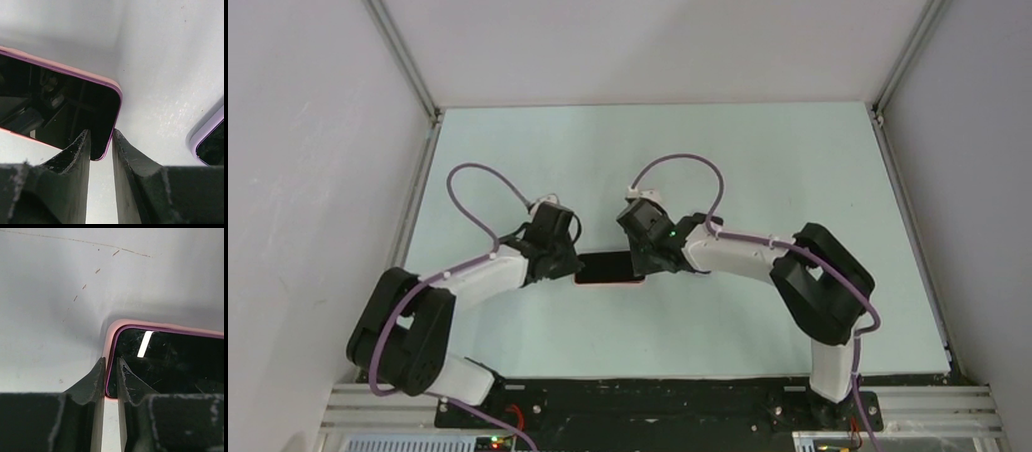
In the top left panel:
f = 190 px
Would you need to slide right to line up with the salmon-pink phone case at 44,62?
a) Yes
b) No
b) No
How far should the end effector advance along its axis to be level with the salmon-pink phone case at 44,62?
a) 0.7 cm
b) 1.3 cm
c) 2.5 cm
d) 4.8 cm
d) 4.8 cm
